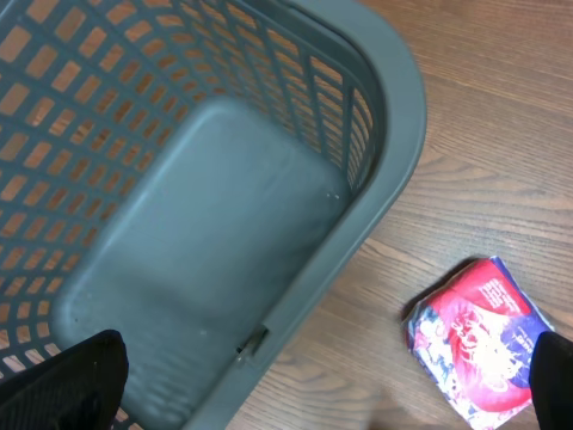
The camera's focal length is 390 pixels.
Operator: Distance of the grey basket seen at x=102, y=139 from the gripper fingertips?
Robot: Approximately 15.0 inches.
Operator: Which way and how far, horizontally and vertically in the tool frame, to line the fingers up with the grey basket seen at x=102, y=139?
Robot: Left: 8.7 inches / down: 1.1 inches.
